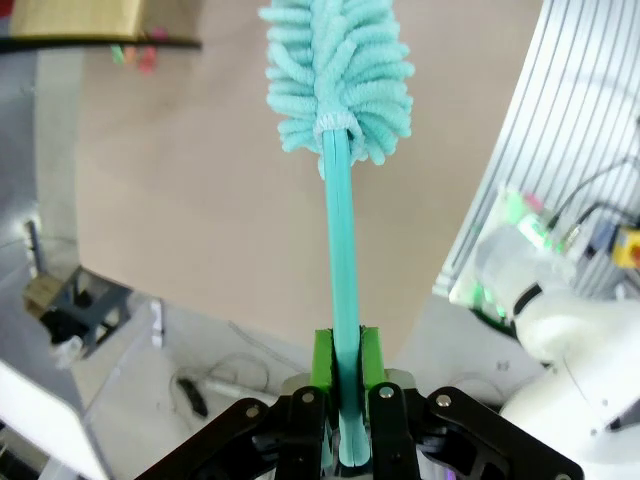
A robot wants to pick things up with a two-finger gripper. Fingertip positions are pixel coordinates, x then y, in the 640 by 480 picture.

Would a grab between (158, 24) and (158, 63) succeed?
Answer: Yes

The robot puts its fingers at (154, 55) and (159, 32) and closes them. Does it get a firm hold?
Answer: Yes

